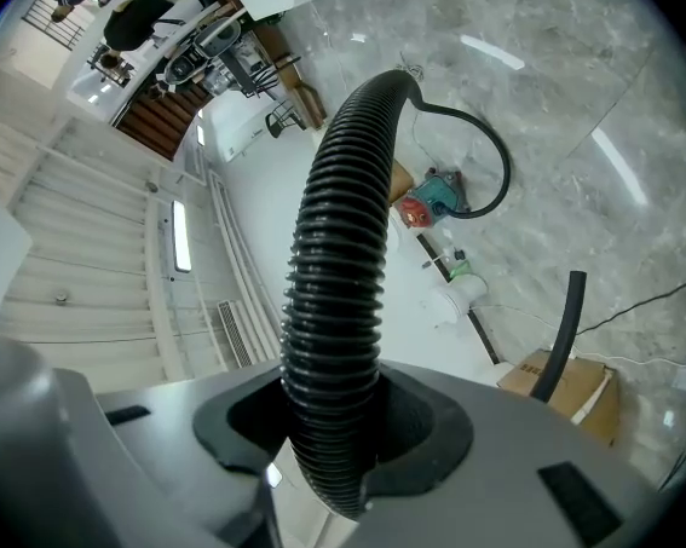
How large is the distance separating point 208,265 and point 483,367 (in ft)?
13.70

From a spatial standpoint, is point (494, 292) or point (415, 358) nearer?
point (494, 292)

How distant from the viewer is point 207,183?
2.93 meters

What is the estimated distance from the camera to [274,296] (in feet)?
9.17

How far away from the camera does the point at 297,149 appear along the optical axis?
10.039ft

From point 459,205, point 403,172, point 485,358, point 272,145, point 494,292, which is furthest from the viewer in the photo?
point 272,145

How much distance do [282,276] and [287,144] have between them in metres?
2.71

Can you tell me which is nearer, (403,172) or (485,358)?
(403,172)

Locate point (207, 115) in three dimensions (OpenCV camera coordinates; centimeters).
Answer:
(-440.6, -522.4, 393.0)

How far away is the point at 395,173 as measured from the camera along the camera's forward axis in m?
1.67

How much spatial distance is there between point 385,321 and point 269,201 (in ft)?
9.22

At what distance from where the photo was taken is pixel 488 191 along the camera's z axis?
2.926 feet

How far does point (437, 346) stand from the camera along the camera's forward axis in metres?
2.17

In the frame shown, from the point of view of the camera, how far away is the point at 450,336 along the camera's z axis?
2140mm

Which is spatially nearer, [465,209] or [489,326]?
[465,209]

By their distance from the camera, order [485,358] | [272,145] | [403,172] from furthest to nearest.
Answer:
[272,145]
[485,358]
[403,172]

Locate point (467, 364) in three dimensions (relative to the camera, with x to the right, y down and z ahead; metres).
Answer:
(1.642, 1.194, 2.035)

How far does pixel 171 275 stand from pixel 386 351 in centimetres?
289.4

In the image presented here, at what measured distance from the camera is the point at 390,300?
2.38m

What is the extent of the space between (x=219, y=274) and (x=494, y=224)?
3338 millimetres

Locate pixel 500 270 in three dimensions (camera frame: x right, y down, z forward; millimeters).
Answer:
(1222, -20, 1188)

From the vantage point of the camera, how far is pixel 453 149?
927 mm

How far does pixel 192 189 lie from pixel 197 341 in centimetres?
290.4
